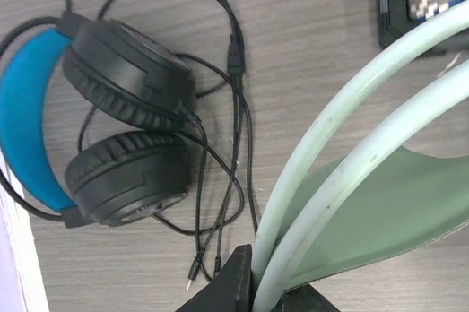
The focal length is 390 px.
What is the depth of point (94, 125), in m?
0.381
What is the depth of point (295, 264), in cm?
9.4
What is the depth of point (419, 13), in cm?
25.0
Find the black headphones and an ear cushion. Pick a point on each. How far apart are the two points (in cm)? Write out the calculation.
Black headphones: at (128, 179), depth ≈ 27.8 cm
Ear cushion: at (128, 110), depth ≈ 27.3 cm
Offset across the image ≈ 4.8 cm
Depth offset = 27.8 − 27.3 = 0.5 cm
Total distance = √(offset across the image² + depth offset²) = √(4.8² + 0.5²) = 4.8 cm
